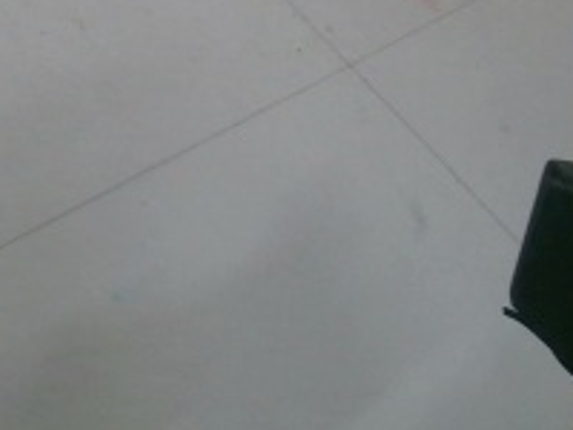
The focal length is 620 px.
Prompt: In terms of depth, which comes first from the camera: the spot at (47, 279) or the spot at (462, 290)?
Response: spot at (47, 279)

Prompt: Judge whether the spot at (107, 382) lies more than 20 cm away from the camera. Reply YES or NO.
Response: NO

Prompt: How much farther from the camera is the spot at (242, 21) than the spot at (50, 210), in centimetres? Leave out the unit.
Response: 4.8

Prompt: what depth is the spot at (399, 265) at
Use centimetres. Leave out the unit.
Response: 15.6

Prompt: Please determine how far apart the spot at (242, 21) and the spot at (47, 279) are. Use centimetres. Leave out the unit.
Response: 9.7

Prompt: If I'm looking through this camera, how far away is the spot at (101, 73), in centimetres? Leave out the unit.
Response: 15.9

